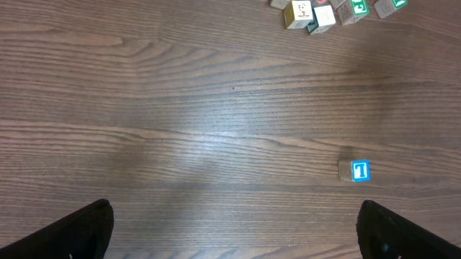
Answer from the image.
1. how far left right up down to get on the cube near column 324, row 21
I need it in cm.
Right 14.0 cm, then up 6.6 cm
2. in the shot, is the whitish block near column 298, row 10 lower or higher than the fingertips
Higher
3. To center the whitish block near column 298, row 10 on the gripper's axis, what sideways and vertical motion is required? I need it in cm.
Right 9.9 cm, then up 8.0 cm
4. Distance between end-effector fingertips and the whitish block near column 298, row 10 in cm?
34.0 cm
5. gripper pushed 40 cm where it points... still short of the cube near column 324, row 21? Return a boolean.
False
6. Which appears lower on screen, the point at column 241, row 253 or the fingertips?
The point at column 241, row 253
